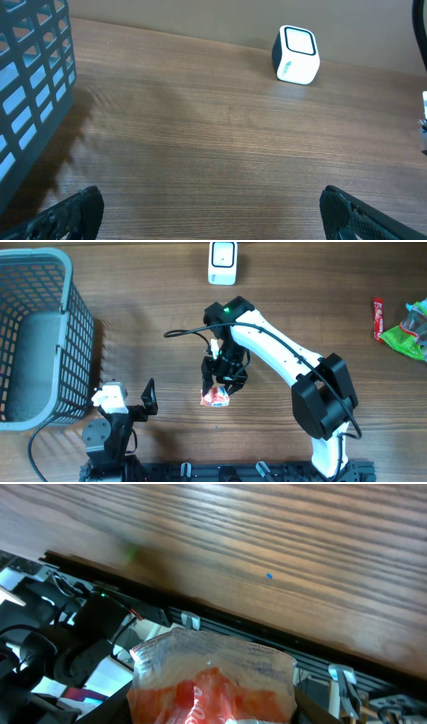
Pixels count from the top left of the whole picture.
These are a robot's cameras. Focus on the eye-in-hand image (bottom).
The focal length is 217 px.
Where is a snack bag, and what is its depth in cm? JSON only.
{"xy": [213, 677], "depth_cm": 7.0}
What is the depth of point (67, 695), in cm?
30.9
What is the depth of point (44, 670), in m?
0.252
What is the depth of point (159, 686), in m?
0.071
